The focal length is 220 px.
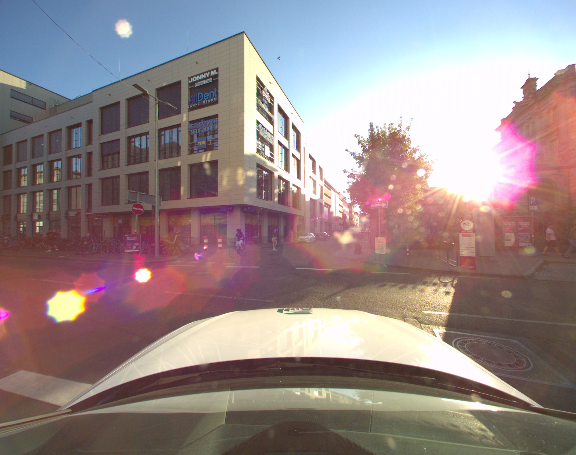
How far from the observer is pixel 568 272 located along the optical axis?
28.2 feet

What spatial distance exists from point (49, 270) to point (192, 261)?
5492mm

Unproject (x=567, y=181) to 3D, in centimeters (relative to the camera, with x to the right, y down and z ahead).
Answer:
(2960, -478, 2312)

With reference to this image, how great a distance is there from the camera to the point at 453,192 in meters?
54.8

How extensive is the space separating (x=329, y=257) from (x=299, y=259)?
244 cm

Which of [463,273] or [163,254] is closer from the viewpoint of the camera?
[463,273]

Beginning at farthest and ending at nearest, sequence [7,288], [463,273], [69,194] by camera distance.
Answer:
[69,194] → [463,273] → [7,288]

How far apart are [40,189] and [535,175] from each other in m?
67.4

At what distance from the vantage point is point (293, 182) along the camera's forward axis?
30374 millimetres

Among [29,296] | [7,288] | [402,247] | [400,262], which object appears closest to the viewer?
[29,296]

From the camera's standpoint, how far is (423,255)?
1279 centimetres

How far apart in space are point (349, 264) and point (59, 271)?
12.5m

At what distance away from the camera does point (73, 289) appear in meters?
5.94

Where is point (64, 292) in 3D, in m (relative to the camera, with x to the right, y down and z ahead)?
(-6.07, 1.75, 5.75)

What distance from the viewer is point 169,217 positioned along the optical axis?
80.4 feet

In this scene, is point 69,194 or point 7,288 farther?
point 69,194

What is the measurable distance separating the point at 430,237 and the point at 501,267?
723cm

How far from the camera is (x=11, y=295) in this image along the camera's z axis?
214 inches

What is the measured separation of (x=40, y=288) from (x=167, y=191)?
54.2m

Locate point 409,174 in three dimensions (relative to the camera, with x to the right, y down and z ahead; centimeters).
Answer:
(849, -370, 1554)

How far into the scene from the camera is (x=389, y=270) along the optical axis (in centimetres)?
893

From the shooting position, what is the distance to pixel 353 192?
18.8 m

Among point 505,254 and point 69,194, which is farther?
point 69,194
